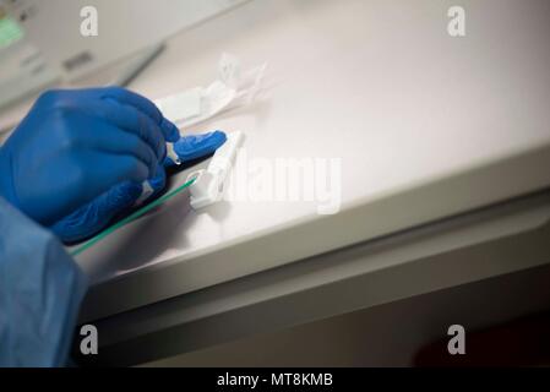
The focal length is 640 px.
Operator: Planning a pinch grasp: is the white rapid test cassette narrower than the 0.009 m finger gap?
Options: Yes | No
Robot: No
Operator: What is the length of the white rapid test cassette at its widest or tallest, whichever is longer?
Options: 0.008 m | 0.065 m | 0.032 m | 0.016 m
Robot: 0.065 m
